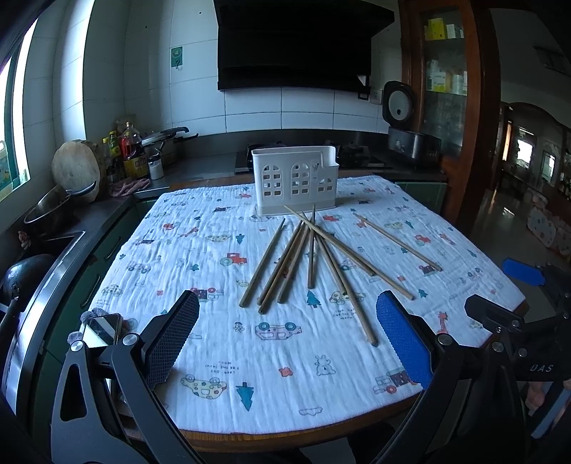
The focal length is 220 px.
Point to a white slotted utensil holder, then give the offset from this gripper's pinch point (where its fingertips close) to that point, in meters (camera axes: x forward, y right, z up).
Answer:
[294,180], offset (0.344, 0.015, 0.144)

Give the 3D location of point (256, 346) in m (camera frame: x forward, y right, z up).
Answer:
(0.230, -0.037, -0.135)

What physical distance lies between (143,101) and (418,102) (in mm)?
1739

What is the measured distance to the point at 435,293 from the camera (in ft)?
0.921

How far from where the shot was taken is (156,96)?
954 mm

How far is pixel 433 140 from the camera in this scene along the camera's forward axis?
0.948m

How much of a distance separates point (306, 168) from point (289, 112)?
36.35 inches

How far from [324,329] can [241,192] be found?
0.481m

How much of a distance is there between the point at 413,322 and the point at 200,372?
22.6 cm

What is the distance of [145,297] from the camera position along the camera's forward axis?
0.920 ft

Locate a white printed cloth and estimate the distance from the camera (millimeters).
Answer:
(221, 343), 230 millimeters

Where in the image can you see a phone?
(102, 330)

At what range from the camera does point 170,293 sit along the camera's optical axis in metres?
0.293

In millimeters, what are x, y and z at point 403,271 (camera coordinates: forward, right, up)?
(333, 195, -68)

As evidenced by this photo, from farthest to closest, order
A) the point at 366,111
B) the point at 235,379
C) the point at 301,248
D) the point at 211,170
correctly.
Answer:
1. the point at 366,111
2. the point at 211,170
3. the point at 301,248
4. the point at 235,379

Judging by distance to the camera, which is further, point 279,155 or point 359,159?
point 359,159

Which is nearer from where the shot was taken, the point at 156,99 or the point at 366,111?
the point at 156,99

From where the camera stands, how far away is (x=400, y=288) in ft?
0.969

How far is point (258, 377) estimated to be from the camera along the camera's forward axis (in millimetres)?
196

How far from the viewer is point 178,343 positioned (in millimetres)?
80
